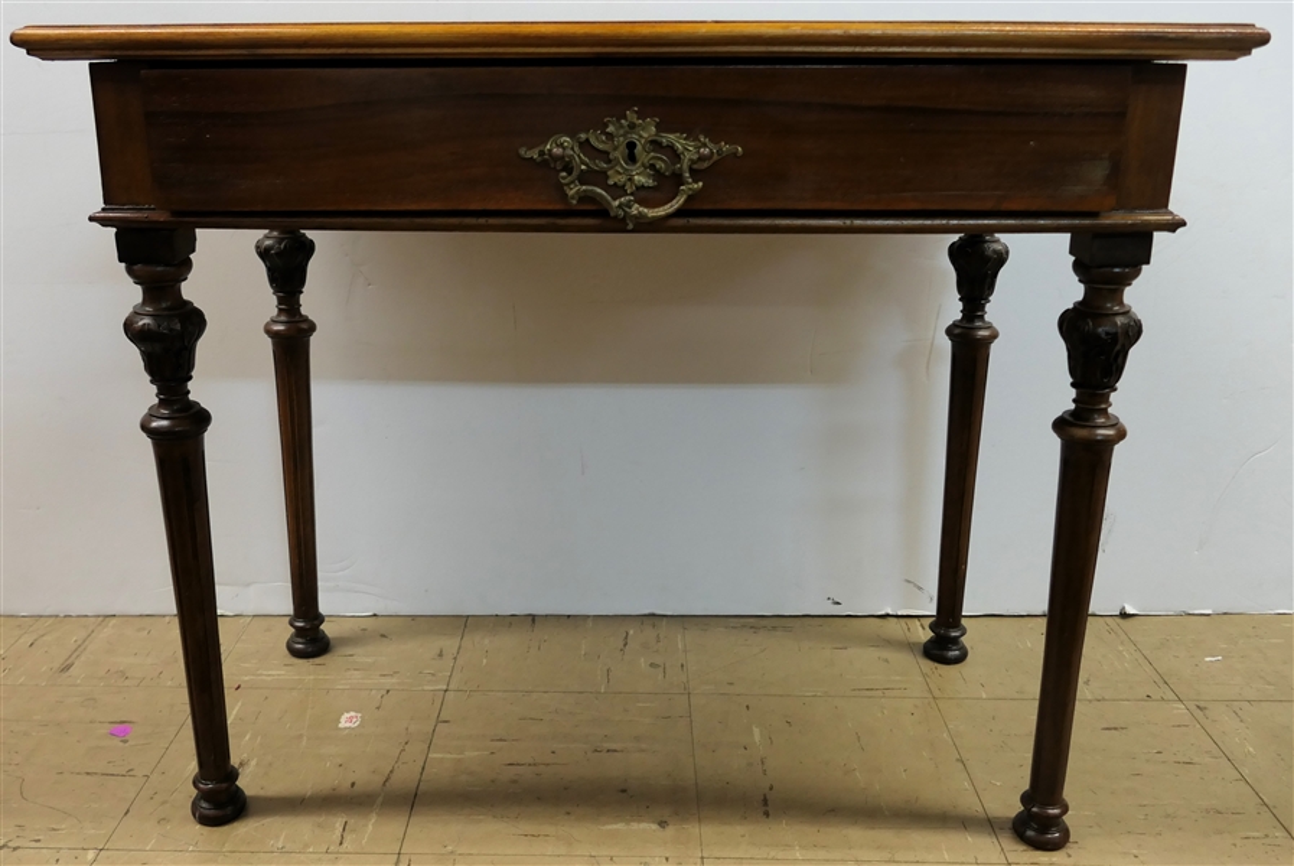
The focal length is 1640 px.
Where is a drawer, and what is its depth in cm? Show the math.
Location: (719, 106)
Opposite edges: (104, 123), (1169, 140)
Apparent span = √((1169 − 104)² + (140 − 123)²) = 1065 px
Real span ≈ 97.0 cm
Distance = focal length × real span ÷ apparent span = 1640 × 97.0 ÷ 1065 = 149.4 cm
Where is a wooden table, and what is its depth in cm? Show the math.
Location: (644, 179)
Opposite edges: (98, 222), (1180, 222)
Apparent span = 1180 − 98 = 1082 px
Real span ≈ 99.0 cm
Distance = focal length × real span ÷ apparent span = 1640 × 99.0 ÷ 1082 = 150.1 cm
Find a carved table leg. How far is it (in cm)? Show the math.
Location: (1078, 507)
Opposite edges: (1043, 849), (1112, 238)
Apparent span = √((1112 − 1043)² + (849 − 238)²) = 615 px
Real span ≈ 60.2 cm
Distance = focal length × real span ÷ apparent span = 1640 × 60.2 ÷ 615 = 160.5 cm
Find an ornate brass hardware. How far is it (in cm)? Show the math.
Location: (631, 163)
Opposite edges: (521, 155), (740, 155)
Apparent span = 740 − 521 = 219 px
Real span ≈ 20.0 cm
Distance = focal length × real span ÷ apparent span = 1640 × 20.0 ÷ 219 = 149.8 cm
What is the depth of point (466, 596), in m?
2.302
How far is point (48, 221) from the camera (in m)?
2.146
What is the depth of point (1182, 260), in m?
2.159
